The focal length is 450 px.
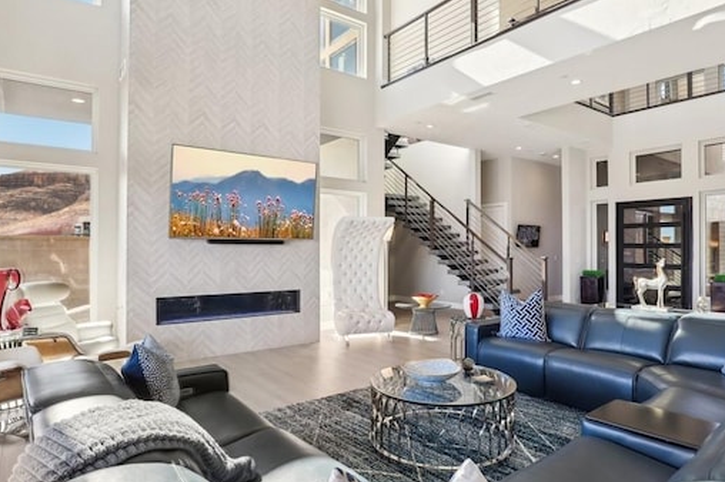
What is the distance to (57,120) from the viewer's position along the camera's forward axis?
5.37m

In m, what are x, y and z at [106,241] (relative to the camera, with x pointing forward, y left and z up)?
(5.55, 3.03, -0.01)

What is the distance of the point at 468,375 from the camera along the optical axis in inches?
120

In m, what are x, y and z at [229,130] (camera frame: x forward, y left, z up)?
(5.71, 1.64, 1.37)

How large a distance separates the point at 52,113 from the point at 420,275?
7.40 metres

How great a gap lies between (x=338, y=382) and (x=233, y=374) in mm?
1168

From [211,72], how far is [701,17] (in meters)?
5.18

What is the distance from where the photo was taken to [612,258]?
8.61m

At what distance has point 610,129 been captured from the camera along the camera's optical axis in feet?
28.2

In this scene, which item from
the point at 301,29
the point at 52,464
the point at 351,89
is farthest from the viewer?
the point at 351,89

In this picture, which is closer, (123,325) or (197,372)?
(197,372)

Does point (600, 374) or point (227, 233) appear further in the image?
point (227, 233)

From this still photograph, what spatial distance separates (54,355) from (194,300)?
1.69 meters

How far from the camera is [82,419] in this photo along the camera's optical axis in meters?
1.16

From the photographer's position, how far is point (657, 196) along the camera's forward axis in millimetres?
8119

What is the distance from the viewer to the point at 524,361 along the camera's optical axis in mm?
3734

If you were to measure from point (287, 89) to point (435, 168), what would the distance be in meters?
5.29

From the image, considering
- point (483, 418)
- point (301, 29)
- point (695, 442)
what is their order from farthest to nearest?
1. point (301, 29)
2. point (483, 418)
3. point (695, 442)

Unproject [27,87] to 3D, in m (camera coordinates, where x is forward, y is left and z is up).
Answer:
(5.25, 3.68, 1.69)

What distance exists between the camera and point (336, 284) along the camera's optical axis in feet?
21.1

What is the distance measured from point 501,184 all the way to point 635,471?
8.92 metres

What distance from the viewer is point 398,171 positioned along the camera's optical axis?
10.7m

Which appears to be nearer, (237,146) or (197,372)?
(197,372)
